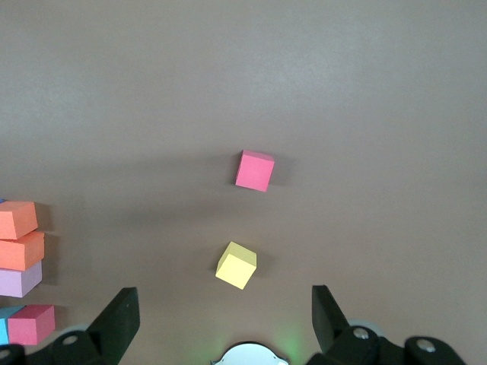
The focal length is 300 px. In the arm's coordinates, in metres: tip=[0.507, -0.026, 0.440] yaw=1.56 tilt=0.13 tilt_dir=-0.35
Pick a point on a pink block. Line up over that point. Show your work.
Pink block: at (256, 167)
Going straight down, the gripper lands at: (246, 166)
Error right in the image ≈ 0.018 m
Error up in the image ≈ -0.003 m
Image right, in the arm's axes = (cos(yaw), sin(yaw)) = (cos(1.56), sin(1.56)) = (0.011, 1.000)
Image up, in the arm's axes = (-sin(yaw), cos(yaw)) = (-1.000, 0.011)
Move = error right * image right + error up * image up = 0.018 * (0.011, 1.000) + (-0.003) * (-1.000, 0.011) = (0.003, 0.018) m
New position = tip + move = (0.507, -0.026) + (0.003, 0.018) = (0.510, -0.008) m
Distance to move = sqrt(0.003^2 + 0.018^2) = 0.018 m
Lined up before moving (within 0.02 m)? 0.018 < 0.02, so yes
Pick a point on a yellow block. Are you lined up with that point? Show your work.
Yellow block: at (237, 264)
Going straight down, the gripper lands at: (246, 166)
Error right in the image ≈ -0.019 m
Error up in the image ≈ -0.199 m
Image right, in the arm's axes = (cos(yaw), sin(yaw)) = (cos(1.56), sin(1.56)) = (0.011, 1.000)
Image up, in the arm's axes = (-sin(yaw), cos(yaw)) = (-1.000, 0.011)
Move = error right * image right + error up * image up = -0.019 * (0.011, 1.000) + (-0.199) * (-1.000, 0.011) = (0.199, -0.021) m
New position = tip + move = (0.507, -0.026) + (0.199, -0.021) = (0.706, -0.047) m
Distance to move = sqrt(0.199^2 + (-0.021)^2) = 0.200 m
Lined up (within 0.02 m)? 0.200 >= 0.02, so no
